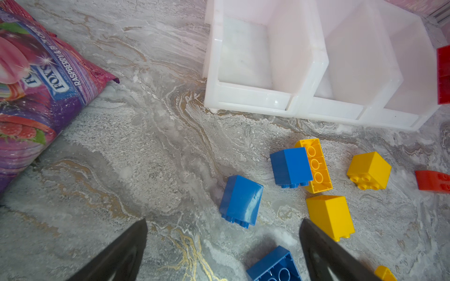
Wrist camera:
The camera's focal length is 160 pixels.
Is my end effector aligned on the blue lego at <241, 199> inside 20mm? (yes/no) No
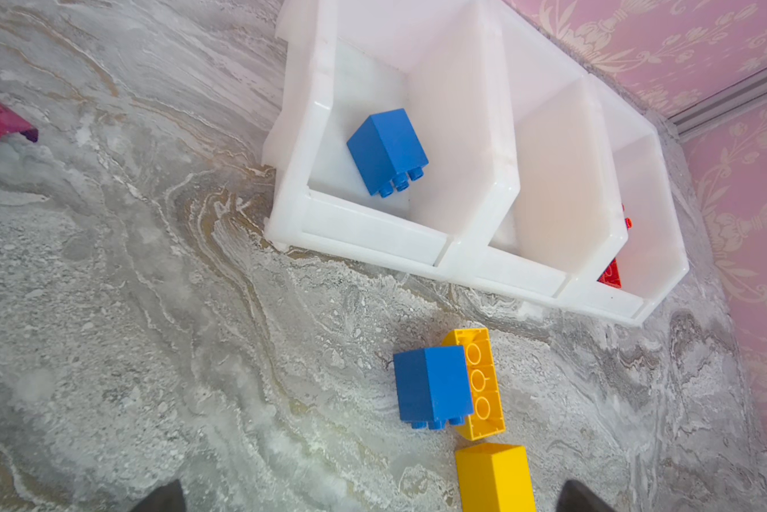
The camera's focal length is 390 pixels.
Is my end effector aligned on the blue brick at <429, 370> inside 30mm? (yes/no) No
